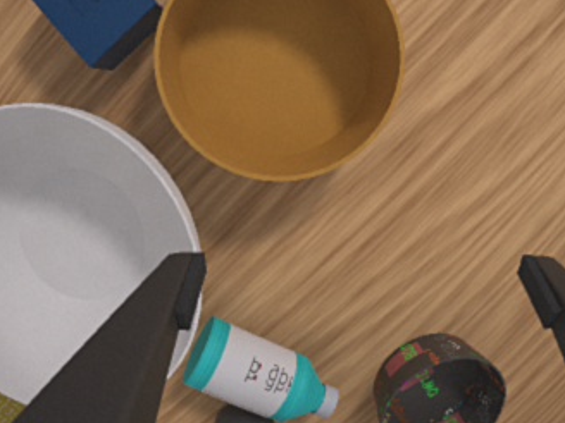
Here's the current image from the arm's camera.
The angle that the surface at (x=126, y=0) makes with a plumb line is 90 degrees.
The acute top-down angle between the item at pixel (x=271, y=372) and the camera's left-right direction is 29 degrees.
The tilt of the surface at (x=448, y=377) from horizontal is 0 degrees.
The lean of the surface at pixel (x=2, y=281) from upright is 48 degrees.
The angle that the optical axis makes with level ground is 75 degrees.
